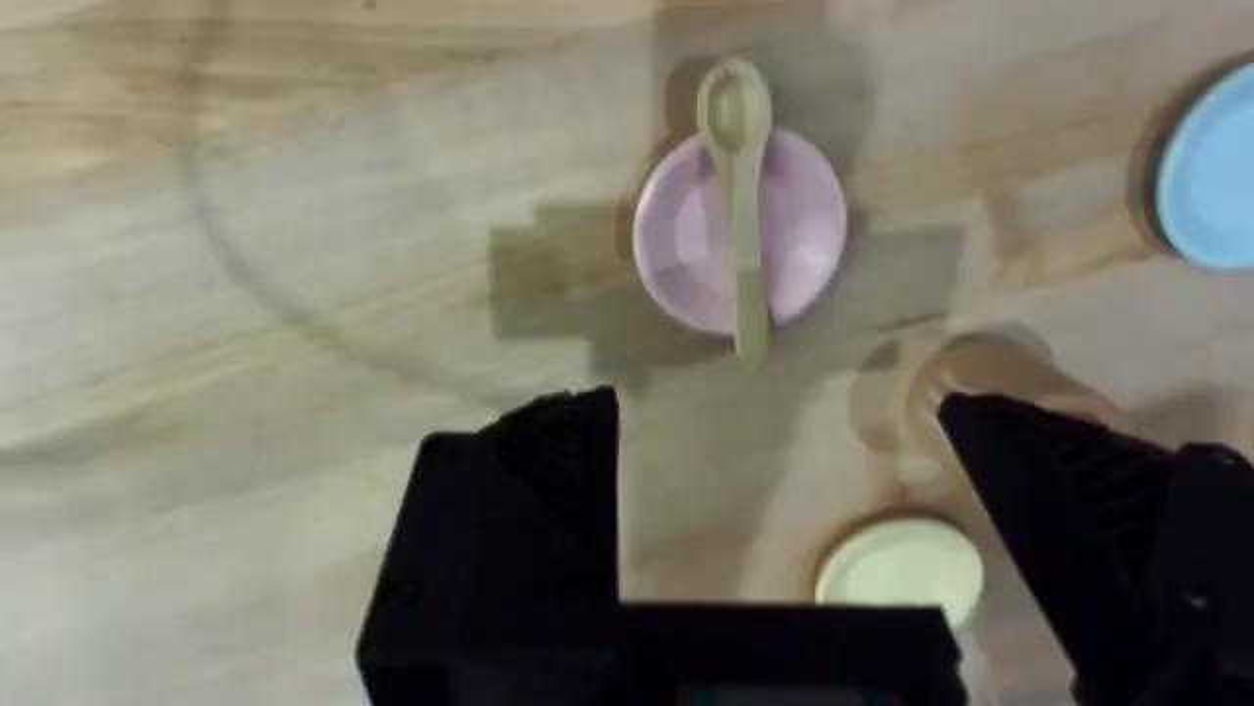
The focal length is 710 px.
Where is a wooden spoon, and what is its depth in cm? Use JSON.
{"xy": [739, 197], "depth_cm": 25.6}
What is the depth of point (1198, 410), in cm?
32.1
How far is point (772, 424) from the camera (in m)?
0.31
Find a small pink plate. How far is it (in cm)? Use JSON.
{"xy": [684, 248], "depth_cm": 27.0}
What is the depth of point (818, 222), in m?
0.27
